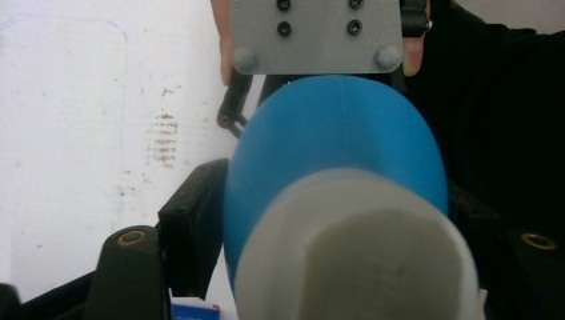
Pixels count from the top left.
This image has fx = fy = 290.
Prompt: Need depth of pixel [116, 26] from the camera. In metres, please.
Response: Around 0.38 m

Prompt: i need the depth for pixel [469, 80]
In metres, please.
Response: Around 0.42 m

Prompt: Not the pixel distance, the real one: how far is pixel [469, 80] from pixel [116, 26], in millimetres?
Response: Around 503 mm

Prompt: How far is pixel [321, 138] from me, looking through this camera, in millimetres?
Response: Around 80 mm

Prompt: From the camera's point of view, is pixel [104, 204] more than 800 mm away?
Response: Nope

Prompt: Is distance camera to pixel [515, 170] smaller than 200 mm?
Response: Nope

